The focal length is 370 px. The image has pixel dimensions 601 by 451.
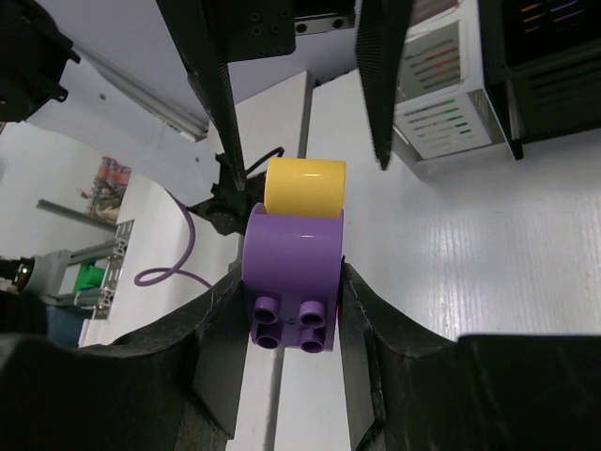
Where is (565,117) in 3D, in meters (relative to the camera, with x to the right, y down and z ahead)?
(0.242, -0.099, 0.342)

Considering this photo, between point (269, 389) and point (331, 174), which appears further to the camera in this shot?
point (269, 389)

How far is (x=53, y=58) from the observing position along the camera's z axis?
320 millimetres

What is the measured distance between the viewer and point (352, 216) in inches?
19.80

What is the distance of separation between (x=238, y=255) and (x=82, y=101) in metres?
0.352

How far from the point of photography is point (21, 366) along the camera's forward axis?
36mm

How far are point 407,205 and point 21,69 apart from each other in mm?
401

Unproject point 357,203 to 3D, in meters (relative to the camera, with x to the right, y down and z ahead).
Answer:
(0.068, -0.027, 0.506)

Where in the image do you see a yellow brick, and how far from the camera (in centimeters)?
(302,185), 14.7 centimeters

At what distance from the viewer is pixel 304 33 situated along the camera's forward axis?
0.200m

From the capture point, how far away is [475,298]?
0.371m

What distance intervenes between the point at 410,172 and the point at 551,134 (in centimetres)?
15.6

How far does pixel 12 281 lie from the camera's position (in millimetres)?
984

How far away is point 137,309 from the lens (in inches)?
29.74

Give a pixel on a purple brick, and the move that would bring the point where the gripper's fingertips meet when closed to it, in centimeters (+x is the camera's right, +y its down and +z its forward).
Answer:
(291, 272), offset (0.0, -0.3, -3.2)

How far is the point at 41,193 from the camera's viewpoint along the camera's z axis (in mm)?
2001

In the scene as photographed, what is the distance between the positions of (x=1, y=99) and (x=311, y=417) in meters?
0.438

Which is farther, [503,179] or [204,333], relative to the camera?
[503,179]

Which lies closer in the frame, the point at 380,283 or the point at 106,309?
the point at 380,283
